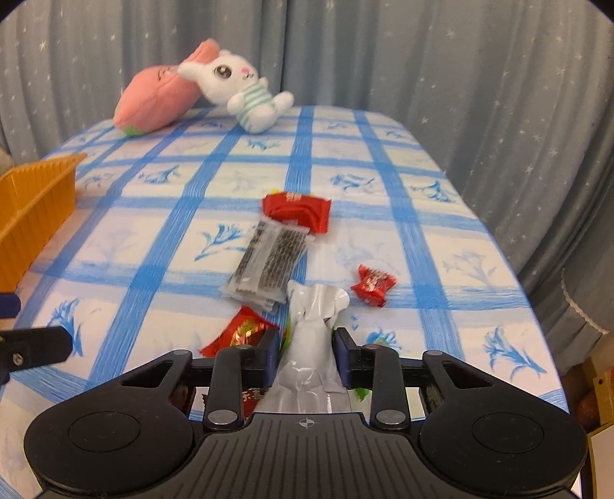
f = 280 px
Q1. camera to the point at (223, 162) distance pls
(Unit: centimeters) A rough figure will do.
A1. 35cm

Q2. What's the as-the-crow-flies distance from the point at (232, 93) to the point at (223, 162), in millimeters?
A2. 134mm

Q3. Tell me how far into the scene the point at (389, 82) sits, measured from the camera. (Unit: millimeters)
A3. 594mm

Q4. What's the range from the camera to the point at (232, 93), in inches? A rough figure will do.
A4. 15in

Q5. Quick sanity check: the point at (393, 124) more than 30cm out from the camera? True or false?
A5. true

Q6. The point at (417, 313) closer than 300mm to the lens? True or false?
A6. true

